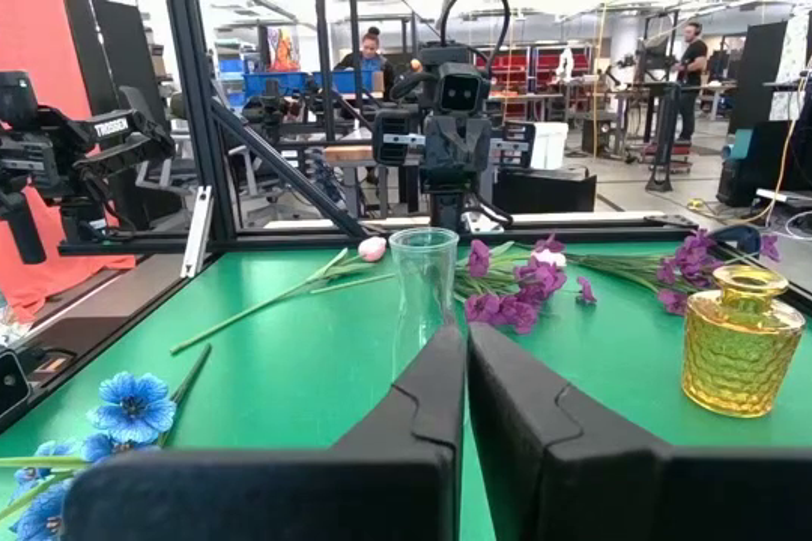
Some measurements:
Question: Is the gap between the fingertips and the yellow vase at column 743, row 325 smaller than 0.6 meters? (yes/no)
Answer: yes

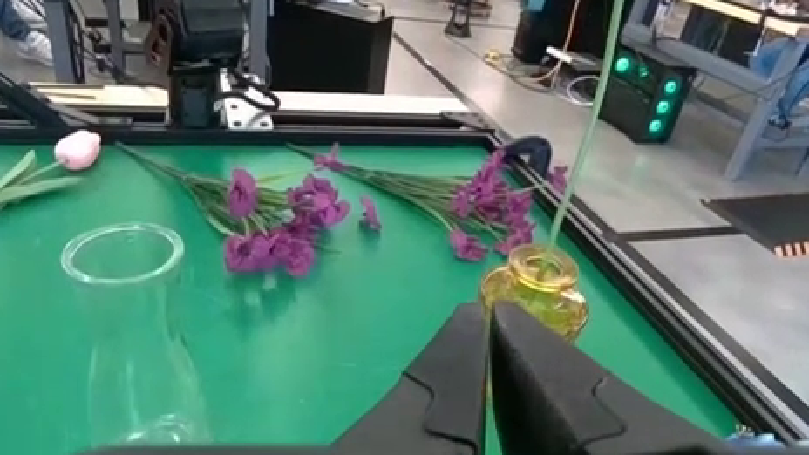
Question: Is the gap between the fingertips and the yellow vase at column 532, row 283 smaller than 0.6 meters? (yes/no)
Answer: yes

